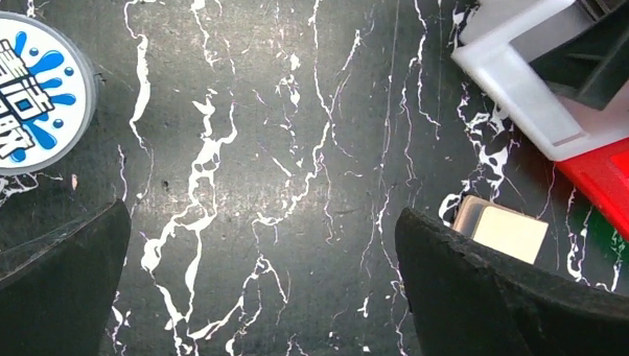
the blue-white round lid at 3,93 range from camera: 16.1 cm
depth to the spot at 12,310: 7.7 cm
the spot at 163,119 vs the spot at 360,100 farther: the spot at 360,100
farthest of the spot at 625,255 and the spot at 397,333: the spot at 625,255
